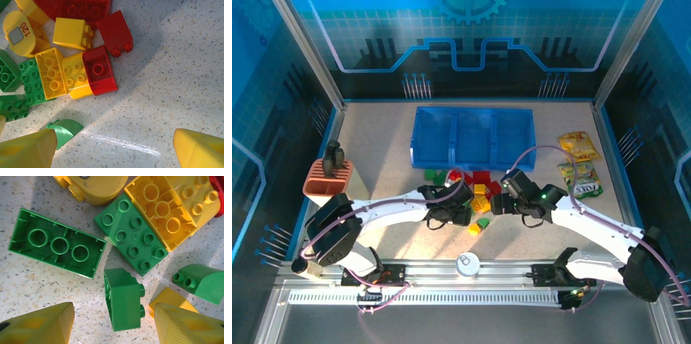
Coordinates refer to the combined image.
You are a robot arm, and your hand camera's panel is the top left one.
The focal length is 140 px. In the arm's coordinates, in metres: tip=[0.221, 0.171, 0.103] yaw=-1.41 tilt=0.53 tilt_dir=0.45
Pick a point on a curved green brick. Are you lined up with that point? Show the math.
Curved green brick: pixel (65, 131)
Going straight down, the gripper lands at: (125, 114)
Offset right in the image ~ -0.072 m
Offset up in the image ~ -0.017 m
Image right, in the arm's axes = (cos(yaw), sin(yaw)) = (cos(-1.41), sin(-1.41)) = (0.160, -0.987)
Image up, in the arm's axes = (-sin(yaw), cos(yaw)) = (0.987, 0.160)
Move = offset right * image right + offset up * image up = -0.072 * (0.160, -0.987) + (-0.017) * (0.987, 0.160) = (-0.028, 0.068) m
New position = tip + move = (0.221, 0.171) + (-0.028, 0.068) = (0.193, 0.239) m
Length of the move = sqrt((-0.028)**2 + 0.068**2) = 0.074 m
Lined up (within 0.02 m)? 0.074 >= 0.02, so no
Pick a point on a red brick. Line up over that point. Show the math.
Red brick: pixel (99, 71)
Going straight down, the gripper lands at: (125, 114)
Offset right in the image ~ -0.030 m
Offset up in the image ~ 0.055 m
Image right, in the arm's axes = (cos(yaw), sin(yaw)) = (cos(-1.41), sin(-1.41)) = (0.160, -0.987)
Image up, in the arm's axes = (-sin(yaw), cos(yaw)) = (0.987, 0.160)
Move = offset right * image right + offset up * image up = -0.030 * (0.160, -0.987) + 0.055 * (0.987, 0.160) = (0.049, 0.038) m
New position = tip + move = (0.221, 0.171) + (0.049, 0.038) = (0.270, 0.209) m
Length of the move = sqrt(0.049**2 + 0.038**2) = 0.062 m
Already lined up (within 0.02 m)? 0.062 >= 0.02, so no
